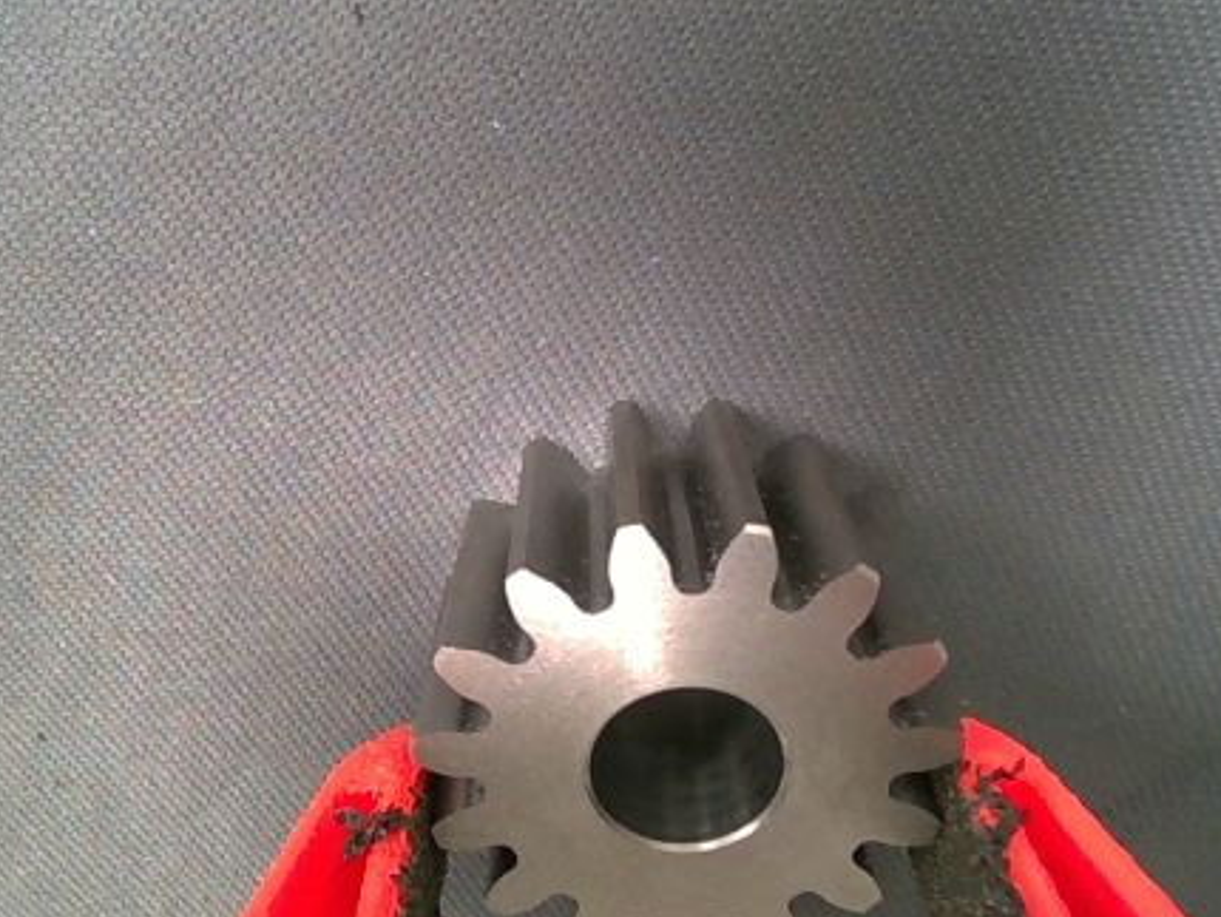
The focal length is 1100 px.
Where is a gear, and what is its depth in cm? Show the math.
Pixel: (751, 745)
Edges: (417, 725), (871, 649)
Size in pixels = √((871 - 417)² + (725 - 649)²) = 460 px
Actual size ≈ 3.4 cm
Distance = focal length × actual size / size in pixels = 1100 × 3.4 / 460 = 8.1 cm
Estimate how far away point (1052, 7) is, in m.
0.084
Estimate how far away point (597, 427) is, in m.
0.098
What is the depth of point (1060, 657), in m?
0.108
